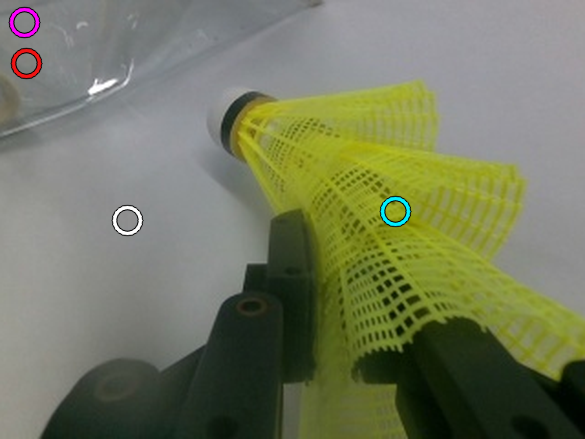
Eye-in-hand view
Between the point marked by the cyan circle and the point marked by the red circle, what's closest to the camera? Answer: point marked by the cyan circle
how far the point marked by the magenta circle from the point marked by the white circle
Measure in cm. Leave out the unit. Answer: 16.7
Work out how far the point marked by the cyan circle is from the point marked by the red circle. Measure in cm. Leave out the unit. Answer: 21.5
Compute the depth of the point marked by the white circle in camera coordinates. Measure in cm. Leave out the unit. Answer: 15.4
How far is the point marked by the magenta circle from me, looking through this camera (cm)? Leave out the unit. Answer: 23.0
